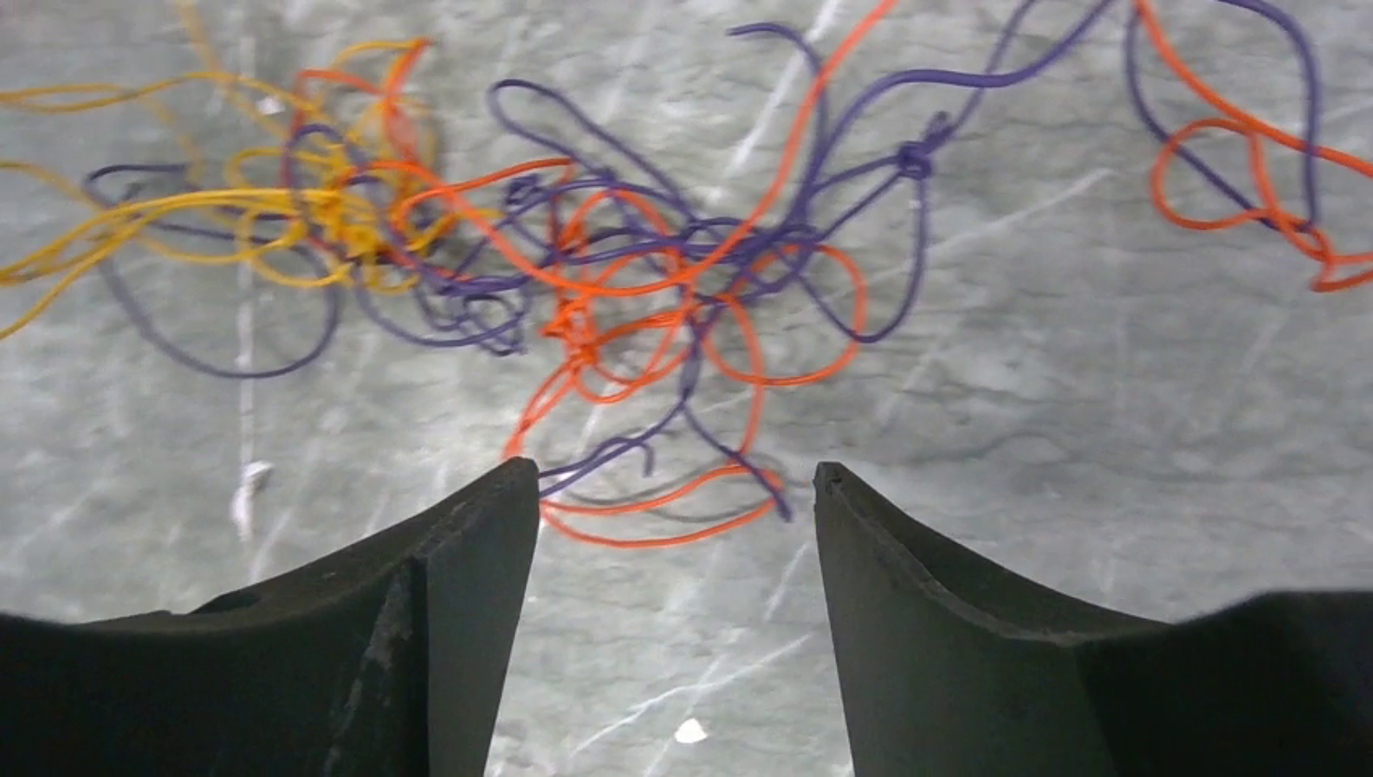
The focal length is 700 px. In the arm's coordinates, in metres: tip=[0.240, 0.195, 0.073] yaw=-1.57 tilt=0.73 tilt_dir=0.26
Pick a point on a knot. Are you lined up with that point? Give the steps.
Knot: pixel (912, 152)
Going straight down, the gripper lands at: (729, 413)
Offset right in the image ≈ 0.049 m
Offset up in the image ≈ 0.073 m
Image right, in the arm's axes = (cos(yaw), sin(yaw)) = (cos(-1.57), sin(-1.57)) = (0.001, -1.000)
Image up, in the arm's axes = (-sin(yaw), cos(yaw)) = (1.000, 0.001)
Move = offset right × image right + offset up × image up = 0.049 × (0.001, -1.000) + 0.073 × (1.000, 0.001) = (0.073, -0.049) m
Goal = tip + move = (0.240, 0.195) + (0.073, -0.049) = (0.313, 0.146) m
Length of the move = √(0.073² + (-0.049)²) = 0.088 m
Lined up (within 0.02 m)? 0.088 ≥ 0.02, so no
